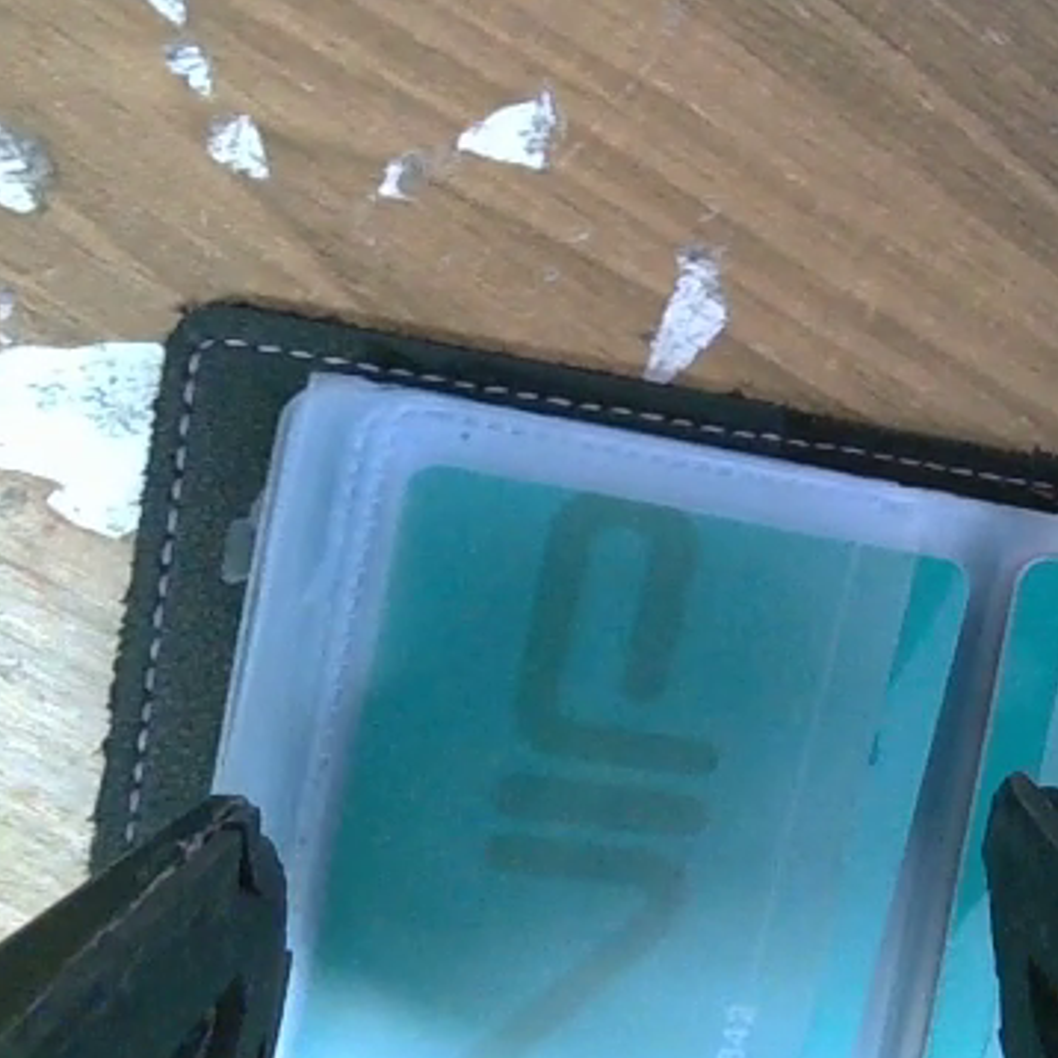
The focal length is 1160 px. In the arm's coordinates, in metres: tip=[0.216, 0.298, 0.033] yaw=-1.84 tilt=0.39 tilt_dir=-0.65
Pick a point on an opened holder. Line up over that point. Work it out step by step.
Opened holder: at (155, 636)
Where the gripper would land: (618, 807)
Error right in the picture ≈ -0.043 m
Error up in the picture ≈ 0.016 m
Picture right, in the arm's axes = (cos(yaw), sin(yaw)) = (cos(-1.84), sin(-1.84)) = (-0.266, -0.964)
Picture up, in the arm's axes = (-sin(yaw), cos(yaw)) = (0.964, -0.266)
Move = error right × picture right + error up × picture up = -0.043 × (-0.266, -0.964) + 0.016 × (0.964, -0.266) = (0.027, 0.037) m
Target = tip + move = (0.216, 0.298) + (0.027, 0.037) = (0.243, 0.335) m
Distance to move = √(0.027² + 0.037²) = 0.046 m
Lined up to begin with (within 0.02 m)? 0.046 ≥ 0.02, so no
